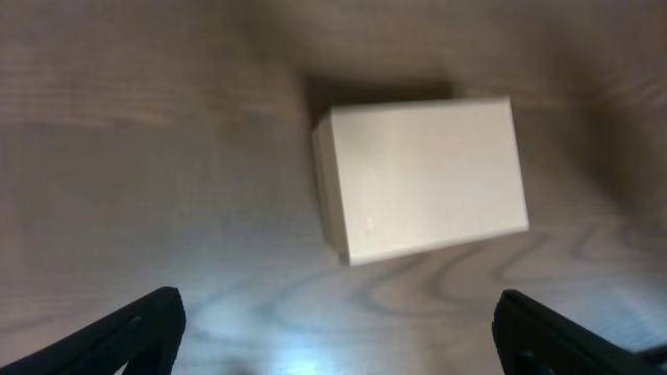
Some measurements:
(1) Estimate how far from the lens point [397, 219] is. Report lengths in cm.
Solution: 31.0 cm.
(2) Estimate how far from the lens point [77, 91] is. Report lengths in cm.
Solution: 33.9 cm.
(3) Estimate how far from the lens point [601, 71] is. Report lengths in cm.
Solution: 53.6 cm.
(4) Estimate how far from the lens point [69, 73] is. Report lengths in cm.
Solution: 33.8 cm.
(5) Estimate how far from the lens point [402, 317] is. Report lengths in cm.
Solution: 42.0 cm.
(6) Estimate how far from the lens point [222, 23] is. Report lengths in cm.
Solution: 38.1 cm.
